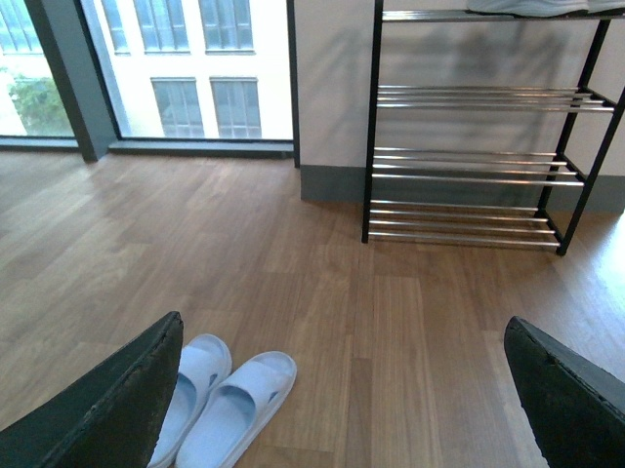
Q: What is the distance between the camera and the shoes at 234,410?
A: 24.6 inches
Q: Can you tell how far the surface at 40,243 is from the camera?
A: 43.7 inches
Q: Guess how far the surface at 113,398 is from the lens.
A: 2.7 inches
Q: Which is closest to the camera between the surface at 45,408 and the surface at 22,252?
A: the surface at 45,408
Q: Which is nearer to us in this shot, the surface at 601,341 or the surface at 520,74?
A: the surface at 601,341
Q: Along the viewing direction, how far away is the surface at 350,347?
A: 29.3 inches
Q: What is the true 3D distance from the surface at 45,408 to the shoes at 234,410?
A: 24.4 inches
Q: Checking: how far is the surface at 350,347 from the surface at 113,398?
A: 27.9 inches
